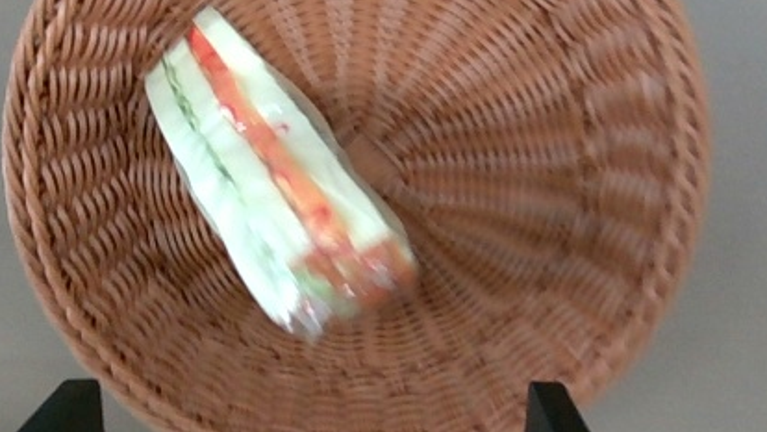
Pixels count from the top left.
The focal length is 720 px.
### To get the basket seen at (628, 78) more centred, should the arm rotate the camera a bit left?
no

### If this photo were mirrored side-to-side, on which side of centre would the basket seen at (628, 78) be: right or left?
left

